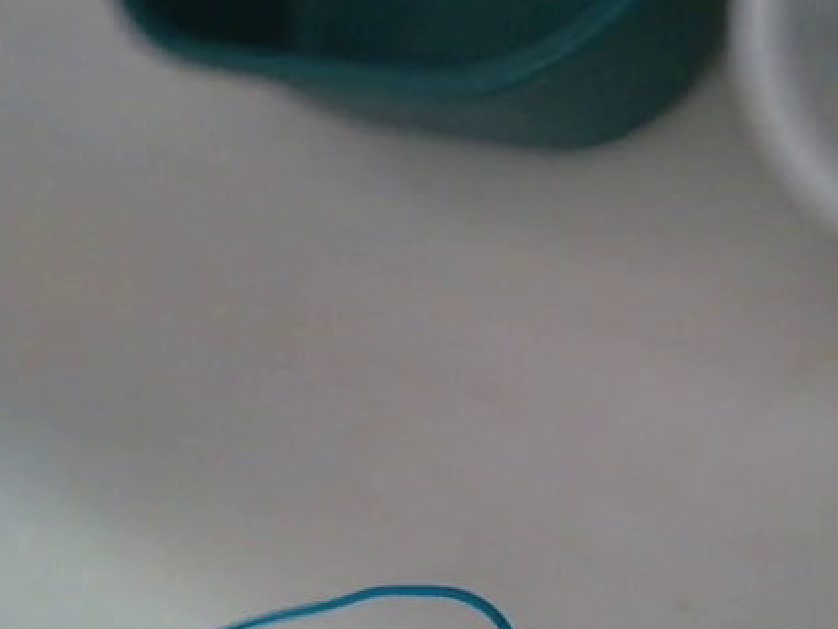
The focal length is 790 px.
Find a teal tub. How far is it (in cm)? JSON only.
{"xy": [402, 36], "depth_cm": 23.6}
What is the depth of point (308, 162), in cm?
25.0
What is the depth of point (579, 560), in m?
0.202
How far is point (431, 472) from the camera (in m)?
0.221
